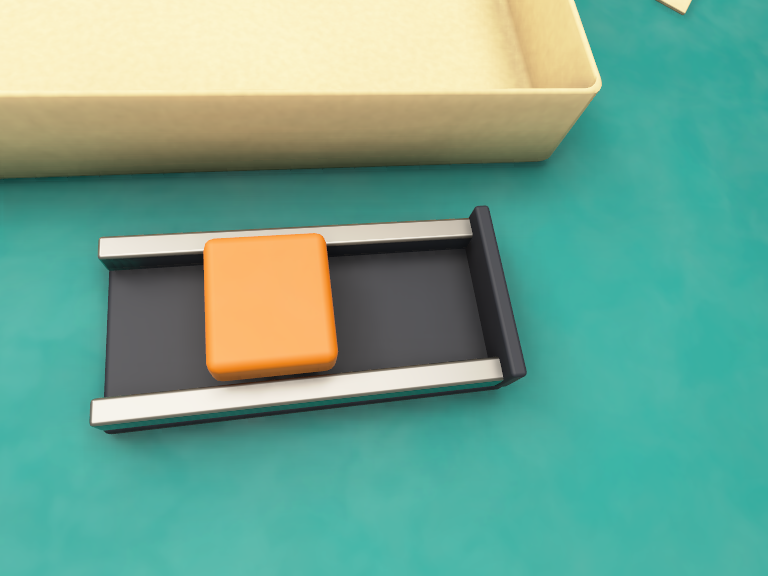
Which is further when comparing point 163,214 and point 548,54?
point 548,54

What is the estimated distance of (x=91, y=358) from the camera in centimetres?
25.4

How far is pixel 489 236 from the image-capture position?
271 mm

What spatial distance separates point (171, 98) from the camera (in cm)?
24.0

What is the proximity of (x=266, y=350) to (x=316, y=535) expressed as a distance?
89 mm

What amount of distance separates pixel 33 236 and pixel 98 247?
0.05 m

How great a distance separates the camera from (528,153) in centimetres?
32.2

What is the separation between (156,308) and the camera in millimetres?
260

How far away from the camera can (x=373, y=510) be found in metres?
0.25

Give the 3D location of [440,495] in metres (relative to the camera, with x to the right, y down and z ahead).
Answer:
(0.027, 0.099, 0.256)

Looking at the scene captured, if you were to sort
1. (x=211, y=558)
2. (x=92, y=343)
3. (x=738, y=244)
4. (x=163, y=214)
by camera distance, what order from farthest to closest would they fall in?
(x=738, y=244)
(x=163, y=214)
(x=92, y=343)
(x=211, y=558)

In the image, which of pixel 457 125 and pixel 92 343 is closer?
pixel 92 343

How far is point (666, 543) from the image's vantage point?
10.39 inches

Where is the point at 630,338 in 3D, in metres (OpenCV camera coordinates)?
(0.138, 0.028, 0.302)

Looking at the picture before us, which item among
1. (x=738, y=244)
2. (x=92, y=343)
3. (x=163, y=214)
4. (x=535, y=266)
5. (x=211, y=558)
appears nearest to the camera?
(x=211, y=558)

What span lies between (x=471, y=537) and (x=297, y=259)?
0.499 feet

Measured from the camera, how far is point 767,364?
309 mm

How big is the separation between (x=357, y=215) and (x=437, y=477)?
145mm

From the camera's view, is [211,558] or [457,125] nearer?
[211,558]

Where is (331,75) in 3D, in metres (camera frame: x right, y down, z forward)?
(-0.032, -0.131, 0.332)

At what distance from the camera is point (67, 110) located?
238mm

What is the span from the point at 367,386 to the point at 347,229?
0.263 feet

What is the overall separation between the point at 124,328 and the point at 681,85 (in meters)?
0.39
